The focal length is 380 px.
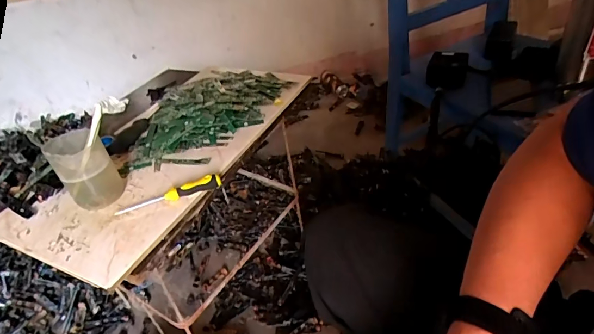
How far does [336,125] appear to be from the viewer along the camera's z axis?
4.477ft

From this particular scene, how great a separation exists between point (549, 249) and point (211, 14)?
52.83 inches

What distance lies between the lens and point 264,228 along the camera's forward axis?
1.086 metres

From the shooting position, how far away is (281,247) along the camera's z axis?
1.005 m

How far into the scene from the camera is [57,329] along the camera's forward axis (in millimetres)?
906

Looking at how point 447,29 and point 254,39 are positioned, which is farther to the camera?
point 254,39

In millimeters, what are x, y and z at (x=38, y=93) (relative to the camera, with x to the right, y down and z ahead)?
(-915, -262, 1376)

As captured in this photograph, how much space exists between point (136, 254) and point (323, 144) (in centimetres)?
86.3

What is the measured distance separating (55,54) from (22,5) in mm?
163

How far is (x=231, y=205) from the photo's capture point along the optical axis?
1.142 metres

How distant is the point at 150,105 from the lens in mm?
847

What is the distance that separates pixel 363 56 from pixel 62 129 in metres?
1.138

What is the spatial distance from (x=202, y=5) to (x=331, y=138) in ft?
2.143

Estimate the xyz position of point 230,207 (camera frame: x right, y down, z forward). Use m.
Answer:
(-0.195, 0.119, 1.139)

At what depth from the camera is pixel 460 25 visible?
127.6 cm

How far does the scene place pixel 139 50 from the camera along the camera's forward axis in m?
1.359

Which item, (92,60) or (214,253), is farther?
(92,60)

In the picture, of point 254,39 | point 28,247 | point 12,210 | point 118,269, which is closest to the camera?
point 118,269

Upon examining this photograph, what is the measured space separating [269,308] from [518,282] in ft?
2.237

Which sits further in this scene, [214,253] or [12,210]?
[214,253]

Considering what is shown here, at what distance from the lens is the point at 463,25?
4.182 ft

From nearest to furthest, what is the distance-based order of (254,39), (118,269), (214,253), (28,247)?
(118,269), (28,247), (214,253), (254,39)

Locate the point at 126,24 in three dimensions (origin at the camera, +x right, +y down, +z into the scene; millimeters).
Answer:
(-589, -494, 1334)
